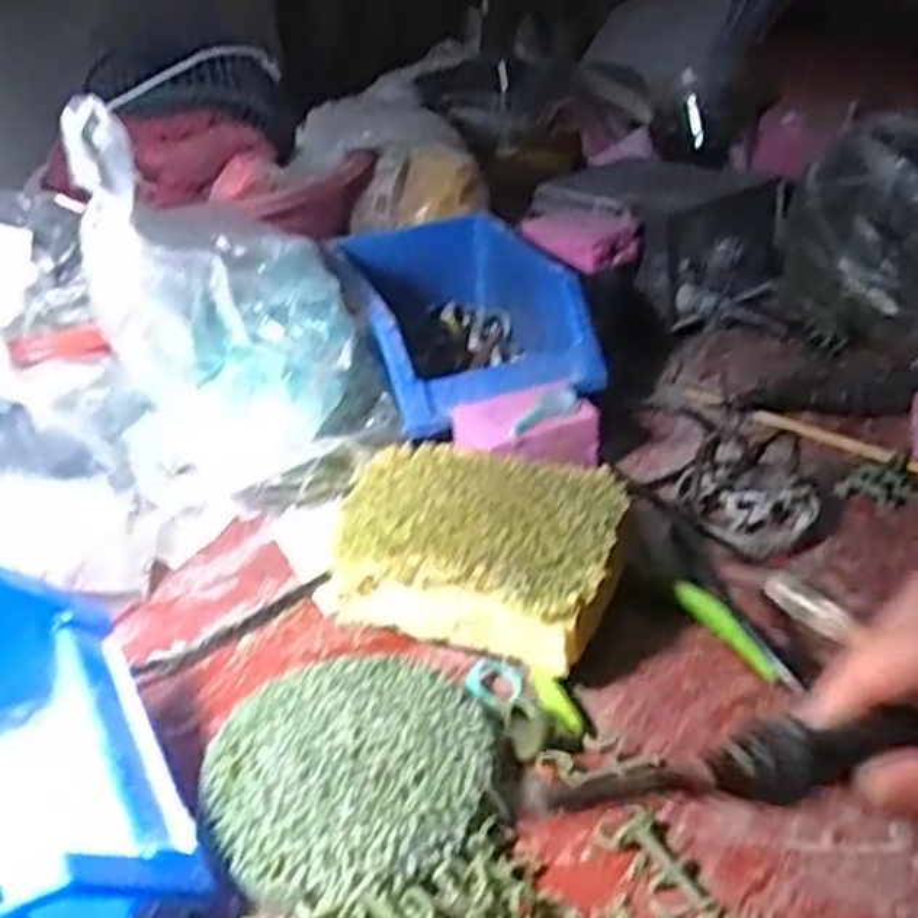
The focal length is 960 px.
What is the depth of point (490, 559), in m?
0.41
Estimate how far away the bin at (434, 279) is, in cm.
59.5
